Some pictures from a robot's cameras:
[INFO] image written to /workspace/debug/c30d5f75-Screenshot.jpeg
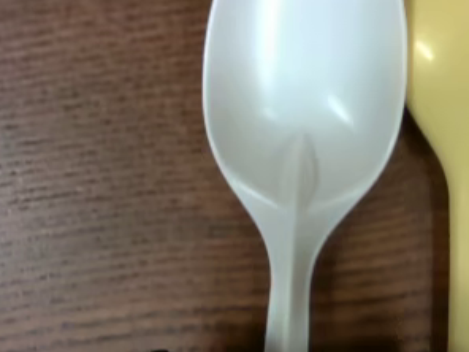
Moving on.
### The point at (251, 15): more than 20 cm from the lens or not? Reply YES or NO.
NO

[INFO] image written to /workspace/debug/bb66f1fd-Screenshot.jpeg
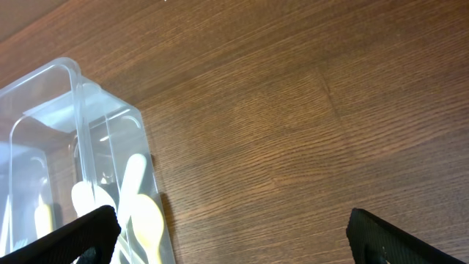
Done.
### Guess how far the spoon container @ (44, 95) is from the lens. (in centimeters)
22.4

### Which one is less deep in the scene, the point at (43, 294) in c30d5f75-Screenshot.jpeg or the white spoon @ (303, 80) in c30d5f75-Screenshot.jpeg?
white spoon @ (303, 80) in c30d5f75-Screenshot.jpeg

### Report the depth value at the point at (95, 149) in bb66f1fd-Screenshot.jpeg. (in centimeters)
28.5

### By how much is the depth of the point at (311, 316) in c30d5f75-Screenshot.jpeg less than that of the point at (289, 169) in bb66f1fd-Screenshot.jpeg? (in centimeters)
11.8

